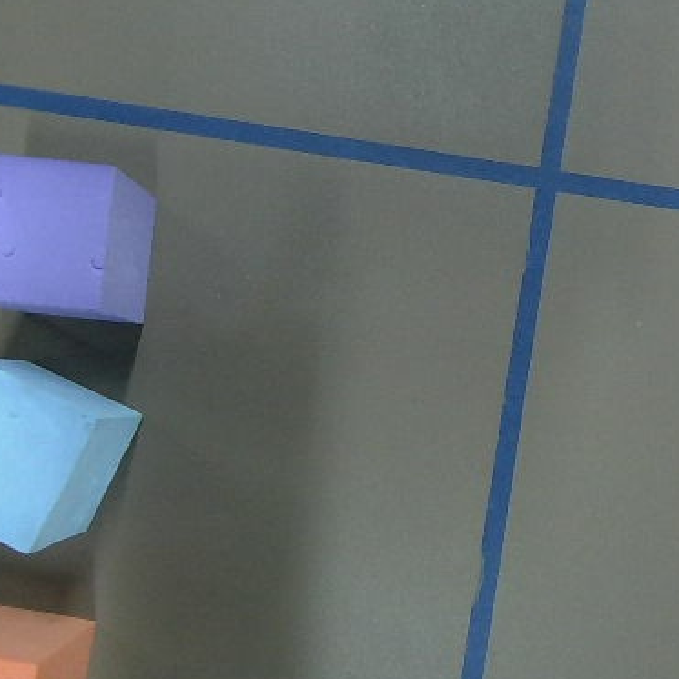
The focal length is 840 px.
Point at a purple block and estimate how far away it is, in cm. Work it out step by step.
Position in the image: (51, 230)
Endpoints: (46, 314), (62, 161)
Size in the image = sqrt((62 - 46)^2 + (314 - 161)^2) = 154 px
Real size ≈ 6.3 cm
Distance = focal length * real size / size in the image = 840 * 6.3 / 154 = 34.4 cm
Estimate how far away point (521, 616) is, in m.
0.40
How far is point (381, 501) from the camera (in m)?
0.40
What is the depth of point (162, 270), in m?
0.40
